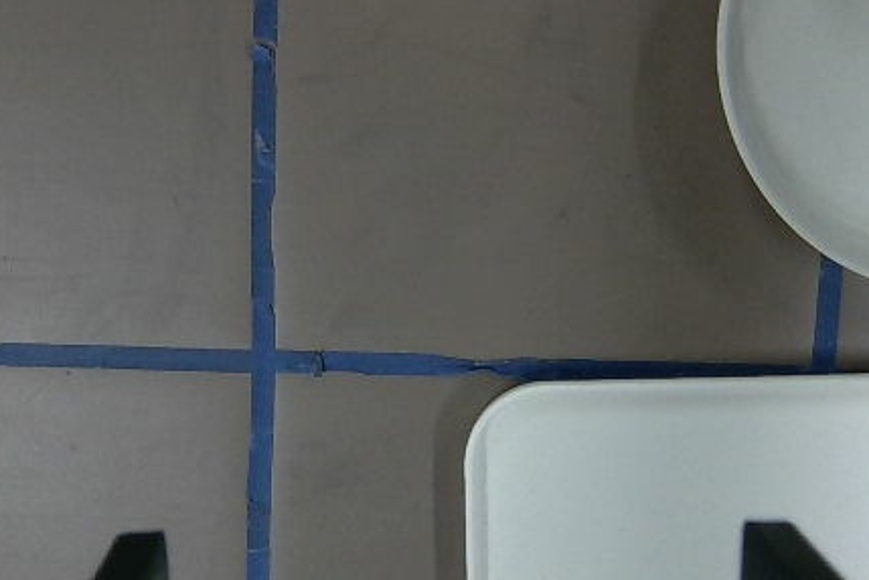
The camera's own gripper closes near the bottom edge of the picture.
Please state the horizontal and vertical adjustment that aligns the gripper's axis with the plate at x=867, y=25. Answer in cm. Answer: right 18.7 cm; up 11.1 cm
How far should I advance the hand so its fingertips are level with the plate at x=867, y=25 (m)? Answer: 0.232 m
